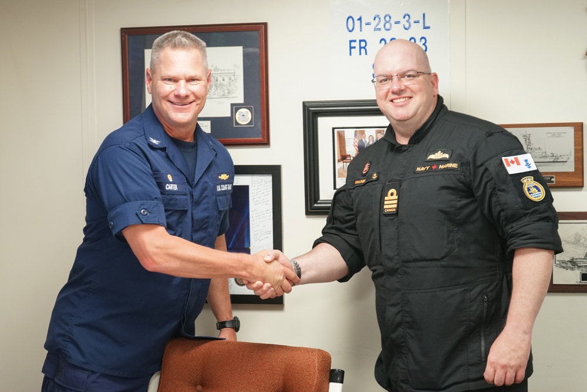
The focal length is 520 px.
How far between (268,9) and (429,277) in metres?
1.37

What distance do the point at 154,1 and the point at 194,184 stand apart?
1026mm

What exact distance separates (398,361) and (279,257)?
0.57 metres

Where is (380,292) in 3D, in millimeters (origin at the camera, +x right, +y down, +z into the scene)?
(314, 347, 1860)

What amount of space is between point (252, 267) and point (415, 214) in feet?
1.96

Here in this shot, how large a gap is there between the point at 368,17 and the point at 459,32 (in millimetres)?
395

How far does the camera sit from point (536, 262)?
1.57 meters

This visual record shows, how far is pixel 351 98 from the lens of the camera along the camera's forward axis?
227cm

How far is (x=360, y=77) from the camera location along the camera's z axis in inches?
89.3

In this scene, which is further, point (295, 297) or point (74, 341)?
point (295, 297)

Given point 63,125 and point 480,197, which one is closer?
point 480,197

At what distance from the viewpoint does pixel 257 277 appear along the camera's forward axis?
1880mm

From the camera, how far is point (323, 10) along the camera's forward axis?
2279mm

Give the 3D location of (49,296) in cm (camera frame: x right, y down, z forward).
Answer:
(-114, 47, 242)

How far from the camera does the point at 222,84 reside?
7.57 ft

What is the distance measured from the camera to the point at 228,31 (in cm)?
229

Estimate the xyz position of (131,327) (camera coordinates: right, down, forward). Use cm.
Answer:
(-56, 45, 179)

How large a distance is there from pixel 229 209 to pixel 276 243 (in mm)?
260

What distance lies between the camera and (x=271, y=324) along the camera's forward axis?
2.34m

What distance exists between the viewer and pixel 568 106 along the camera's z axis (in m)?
2.19

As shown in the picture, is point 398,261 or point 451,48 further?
point 451,48
